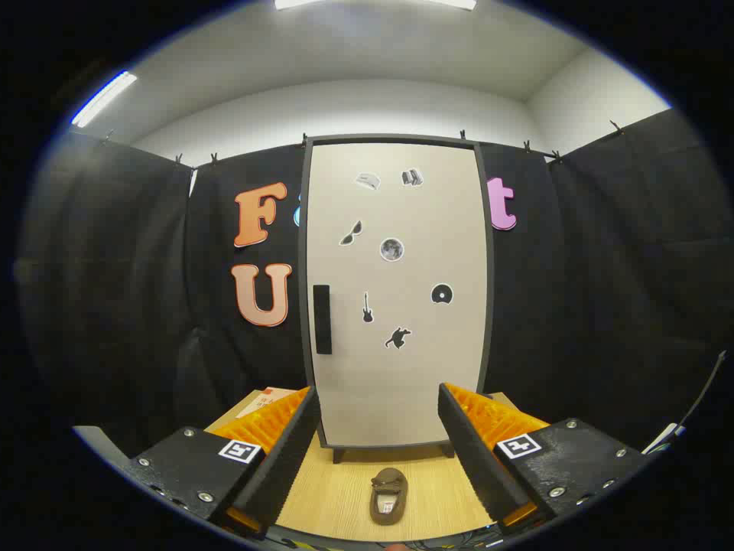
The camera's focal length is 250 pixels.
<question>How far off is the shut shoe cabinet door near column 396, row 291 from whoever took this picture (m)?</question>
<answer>About 0.452 m.</answer>
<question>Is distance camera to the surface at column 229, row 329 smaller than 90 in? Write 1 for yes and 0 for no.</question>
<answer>1</answer>
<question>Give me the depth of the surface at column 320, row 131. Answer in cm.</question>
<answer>114.5 cm or so.</answer>
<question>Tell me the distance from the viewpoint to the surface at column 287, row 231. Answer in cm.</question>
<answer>About 102.8 cm.</answer>
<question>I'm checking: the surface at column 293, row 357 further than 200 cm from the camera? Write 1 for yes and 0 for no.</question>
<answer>0</answer>
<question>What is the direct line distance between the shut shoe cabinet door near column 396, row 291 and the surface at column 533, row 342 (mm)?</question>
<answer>Looks like 1029 mm.</answer>
